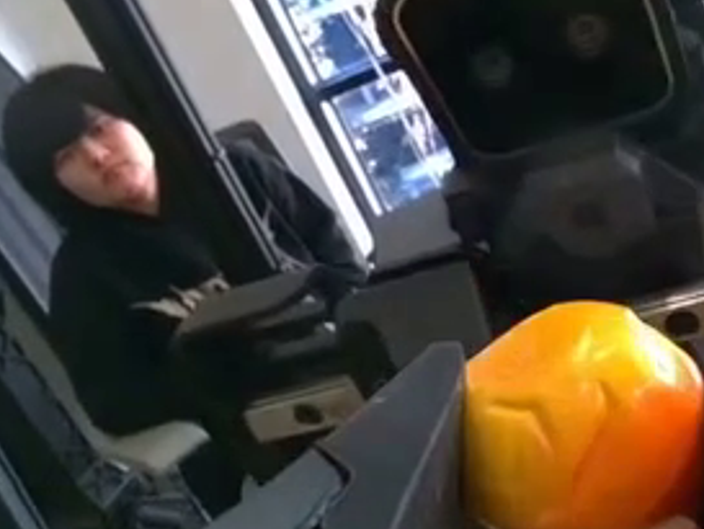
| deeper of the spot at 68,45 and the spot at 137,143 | spot at 68,45 |
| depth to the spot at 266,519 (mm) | 65 |
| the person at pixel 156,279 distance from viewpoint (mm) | 1400 |
